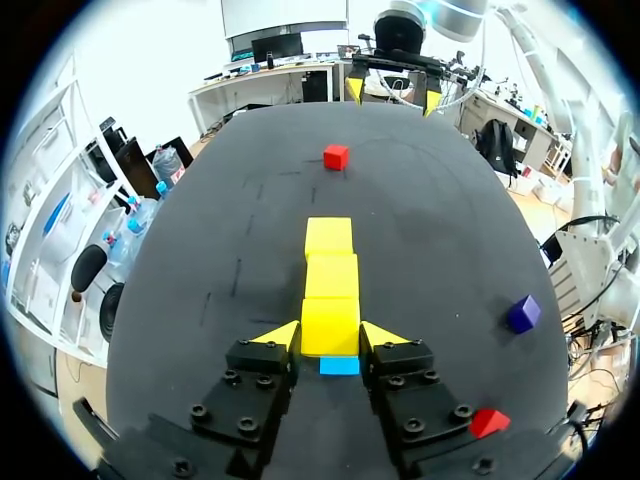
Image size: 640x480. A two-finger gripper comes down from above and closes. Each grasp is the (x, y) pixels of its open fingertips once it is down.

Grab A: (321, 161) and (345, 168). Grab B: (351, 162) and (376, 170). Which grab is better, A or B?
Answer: A

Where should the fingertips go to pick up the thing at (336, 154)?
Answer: [[322, 158], [350, 165]]

